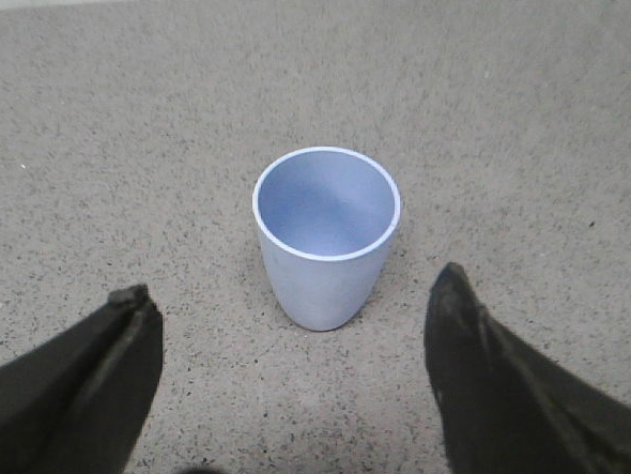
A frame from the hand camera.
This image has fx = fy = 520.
Please tell me the depth of the spot at [491, 399] as seen from the camera. Measure in cm. Digits only.
8.9

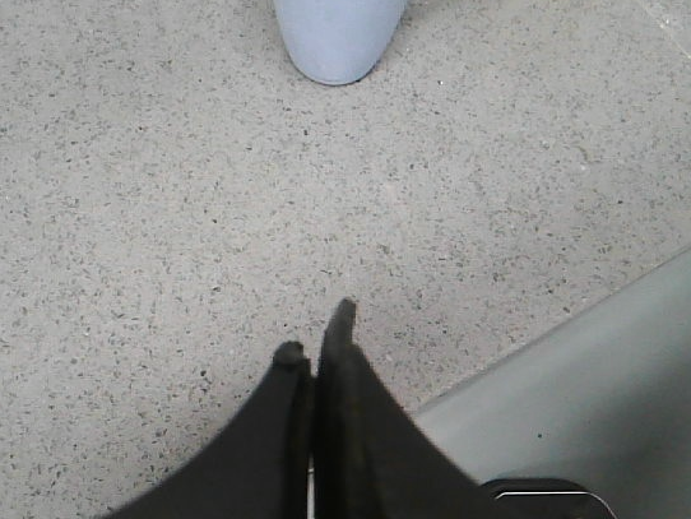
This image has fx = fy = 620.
Please tell me the depth of the spot at [168, 109] as seen from the camera. Measure in cm. Digits only.
34.7

